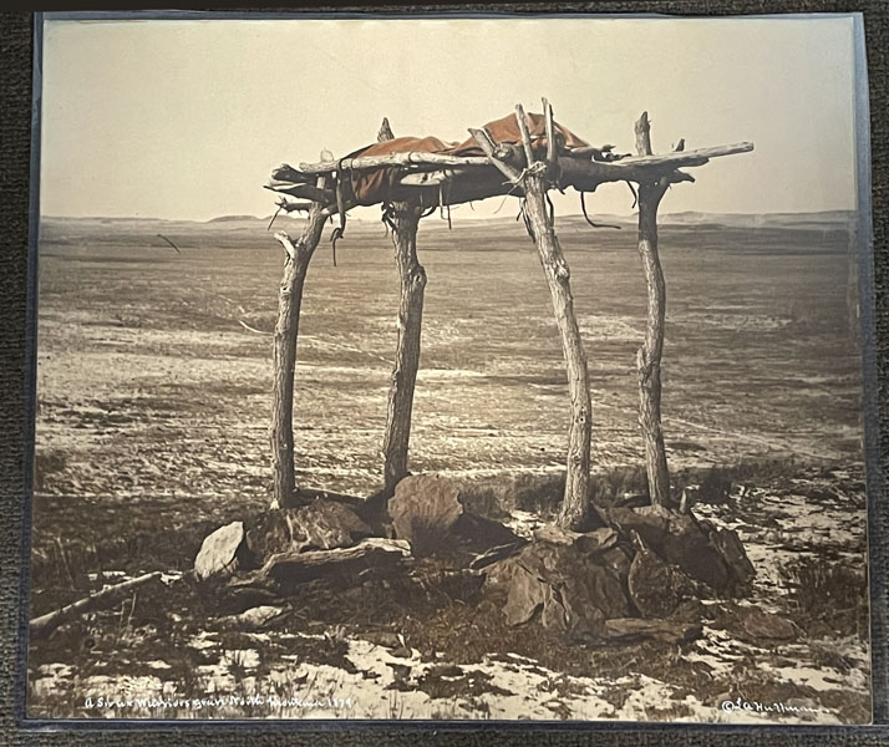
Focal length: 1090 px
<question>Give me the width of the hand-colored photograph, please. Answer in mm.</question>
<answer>about 490 mm</answer>
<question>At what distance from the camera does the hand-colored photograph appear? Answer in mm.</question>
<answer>about 648 mm</answer>
